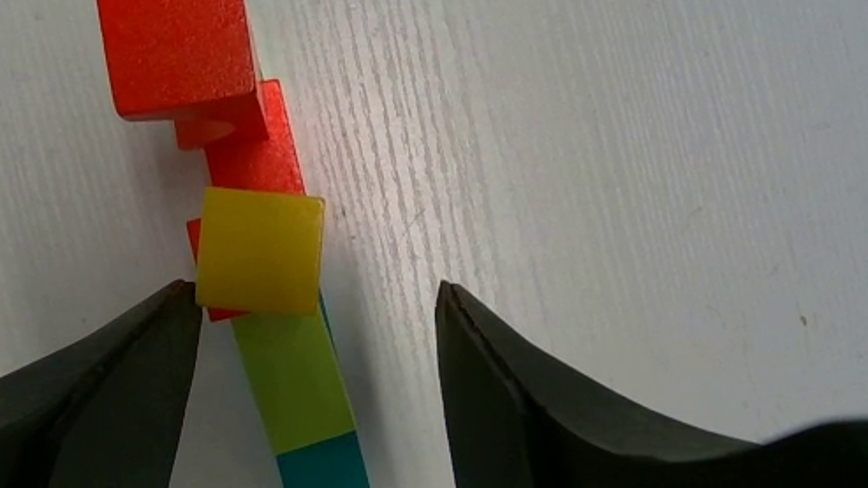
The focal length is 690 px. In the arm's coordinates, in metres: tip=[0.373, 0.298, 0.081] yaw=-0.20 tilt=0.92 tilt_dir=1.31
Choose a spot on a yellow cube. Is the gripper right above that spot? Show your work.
Yellow cube: pixel (261, 252)
Going straight down, the gripper lands at: (316, 300)
Error right in the picture ~ -0.012 m
Error up in the picture ~ 0.011 m
Picture right, in the arm's axes = (cos(yaw), sin(yaw)) = (cos(-0.20), sin(-0.20)) = (0.980, -0.199)
Picture up, in the arm's axes = (-sin(yaw), cos(yaw)) = (0.199, 0.980)
Move = error right * picture right + error up * picture up = -0.012 * (0.980, -0.199) + 0.011 * (0.199, 0.980) = (-0.010, 0.013) m
Target = tip + move = (0.373, 0.298) + (-0.010, 0.013) = (0.363, 0.311) m
Length of the move = sqrt((-0.010)**2 + 0.013**2) = 0.016 m
Lined up (within 0.02 m)? 0.016 < 0.02, so yes
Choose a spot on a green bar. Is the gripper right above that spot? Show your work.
Green bar: pixel (294, 381)
Going straight down, the gripper lands at: (316, 300)
Error right in the picture ~ -0.004 m
Error up in the picture ~ -0.025 m
Picture right, in the arm's axes = (cos(yaw), sin(yaw)) = (cos(-0.20), sin(-0.20)) = (0.980, -0.199)
Picture up, in the arm's axes = (-sin(yaw), cos(yaw)) = (0.199, 0.980)
Move = error right * picture right + error up * picture up = -0.004 * (0.980, -0.199) + (-0.025) * (0.199, 0.980) = (-0.009, -0.024) m
Target = tip + move = (0.373, 0.298) + (-0.009, -0.024) = (0.364, 0.274) m
Length of the move = sqrt((-0.009)**2 + (-0.024)**2) = 0.026 m
Lined up (within 0.02 m)? 0.026 >= 0.02, so no
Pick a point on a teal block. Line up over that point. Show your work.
Teal block: pixel (323, 471)
Going straight down, the gripper lands at: (316, 300)
Error right in the picture ~ 0.005 m
Error up in the picture ~ -0.055 m
Picture right, in the arm's axes = (cos(yaw), sin(yaw)) = (cos(-0.20), sin(-0.20)) = (0.980, -0.199)
Picture up, in the arm's axes = (-sin(yaw), cos(yaw)) = (0.199, 0.980)
Move = error right * picture right + error up * picture up = 0.005 * (0.980, -0.199) + (-0.055) * (0.199, 0.980) = (-0.006, -0.055) m
Target = tip + move = (0.373, 0.298) + (-0.006, -0.055) = (0.367, 0.243) m
Length of the move = sqrt((-0.006)**2 + (-0.055)**2) = 0.055 m
Lined up already (within 0.02 m)? 0.055 >= 0.02, so no
